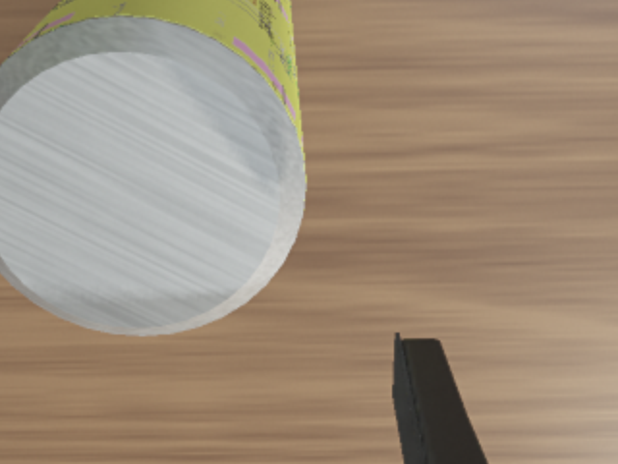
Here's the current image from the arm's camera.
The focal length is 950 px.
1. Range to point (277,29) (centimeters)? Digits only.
17.5
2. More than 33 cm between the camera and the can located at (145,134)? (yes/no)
no
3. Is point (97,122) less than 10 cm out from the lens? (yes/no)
no
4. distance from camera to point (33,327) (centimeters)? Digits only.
30.5
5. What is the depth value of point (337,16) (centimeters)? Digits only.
26.4
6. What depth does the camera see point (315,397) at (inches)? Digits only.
12.6
